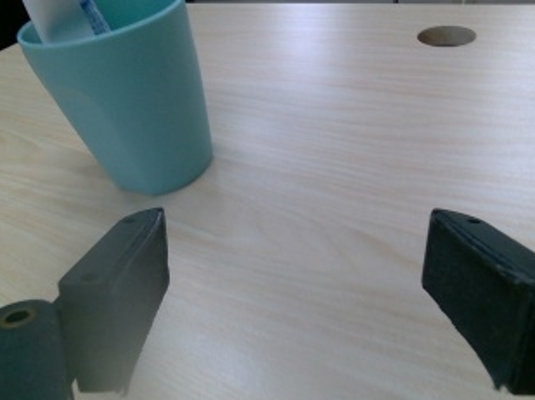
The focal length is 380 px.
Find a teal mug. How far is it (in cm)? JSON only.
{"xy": [118, 77], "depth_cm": 17.9}
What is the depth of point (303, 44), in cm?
38.0
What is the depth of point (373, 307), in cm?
16.5
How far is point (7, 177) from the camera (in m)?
0.283
